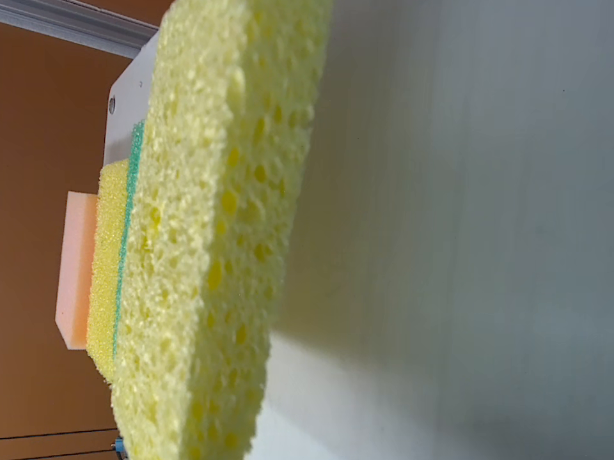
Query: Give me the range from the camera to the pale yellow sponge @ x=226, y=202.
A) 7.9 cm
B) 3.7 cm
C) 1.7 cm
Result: A
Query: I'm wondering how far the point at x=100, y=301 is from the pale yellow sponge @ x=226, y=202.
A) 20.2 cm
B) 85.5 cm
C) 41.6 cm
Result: A
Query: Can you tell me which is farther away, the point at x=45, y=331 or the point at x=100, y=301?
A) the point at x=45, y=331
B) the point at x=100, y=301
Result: A
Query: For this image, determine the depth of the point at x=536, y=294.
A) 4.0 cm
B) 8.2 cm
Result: B
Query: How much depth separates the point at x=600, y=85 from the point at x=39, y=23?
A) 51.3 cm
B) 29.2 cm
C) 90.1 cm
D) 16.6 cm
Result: A
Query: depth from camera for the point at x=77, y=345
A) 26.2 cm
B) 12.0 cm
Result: A
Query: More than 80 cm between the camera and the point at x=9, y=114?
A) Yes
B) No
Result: B
